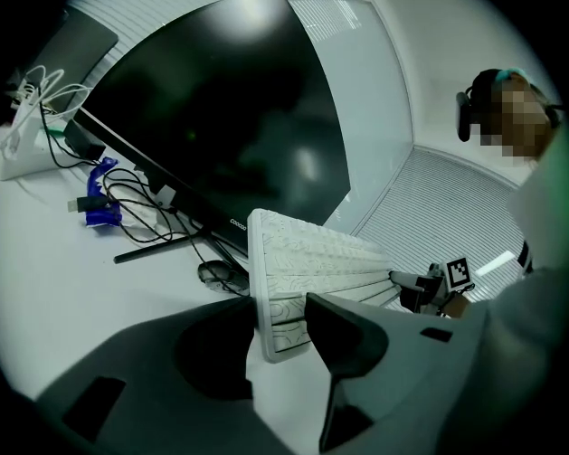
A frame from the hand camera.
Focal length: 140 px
[request] Verify: point (377, 209) has smaller depth from the camera than the monitor at (222, 116). Return a boolean.
[reply] false
[request] Which one is more distant from the lens: point (203, 284) or point (238, 280)?
[reply] point (238, 280)
[request] what depth is point (339, 137) at
[m]
[reply] 0.324
[request] How far does the camera sit from point (334, 192)? [m]
[reply] 0.444
[request] What depth does the camera see point (168, 275) at? [m]
[reply] 0.164
[request] Let me know the depth of point (260, 230). [m]
[reply] 0.116
